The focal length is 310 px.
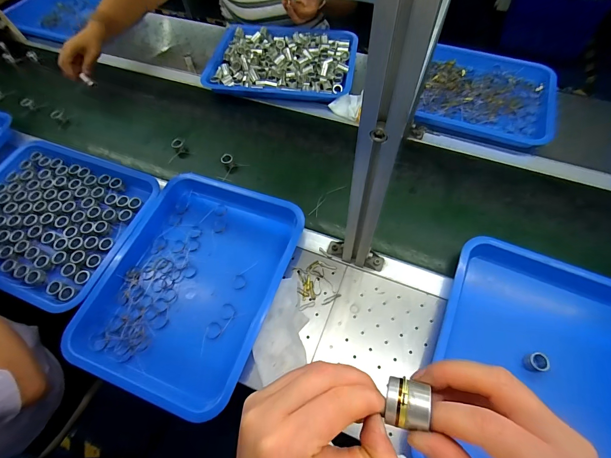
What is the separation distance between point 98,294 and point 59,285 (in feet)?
0.269

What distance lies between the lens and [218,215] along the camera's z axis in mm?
628

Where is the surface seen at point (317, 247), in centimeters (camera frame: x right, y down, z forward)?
(2.2, 3.4, 58.6)

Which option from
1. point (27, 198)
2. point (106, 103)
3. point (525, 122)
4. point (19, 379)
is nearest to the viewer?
point (19, 379)

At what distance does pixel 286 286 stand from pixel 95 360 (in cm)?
31.9

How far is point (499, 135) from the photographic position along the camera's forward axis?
69.8cm

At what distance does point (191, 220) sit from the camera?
24.81 inches

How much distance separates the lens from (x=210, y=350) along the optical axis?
506mm

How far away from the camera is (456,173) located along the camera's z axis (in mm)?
664

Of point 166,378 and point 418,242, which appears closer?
point 166,378

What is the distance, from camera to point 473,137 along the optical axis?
700mm

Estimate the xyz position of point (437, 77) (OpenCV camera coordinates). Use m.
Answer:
(0.324, -0.372, 0.770)

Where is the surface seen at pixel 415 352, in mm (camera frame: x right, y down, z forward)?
(172, 195, 494)

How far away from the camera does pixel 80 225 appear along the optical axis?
60.4cm

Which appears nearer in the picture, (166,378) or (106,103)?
(166,378)

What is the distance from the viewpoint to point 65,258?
1.863 ft

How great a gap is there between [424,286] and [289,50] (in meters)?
0.683

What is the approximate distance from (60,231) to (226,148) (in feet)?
1.204

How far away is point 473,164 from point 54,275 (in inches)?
33.33

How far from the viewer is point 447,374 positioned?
0.178 meters

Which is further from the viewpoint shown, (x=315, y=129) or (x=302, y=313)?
(x=315, y=129)

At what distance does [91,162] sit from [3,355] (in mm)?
390

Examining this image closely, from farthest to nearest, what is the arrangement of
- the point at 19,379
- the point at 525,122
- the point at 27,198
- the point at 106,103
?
1. the point at 106,103
2. the point at 525,122
3. the point at 27,198
4. the point at 19,379
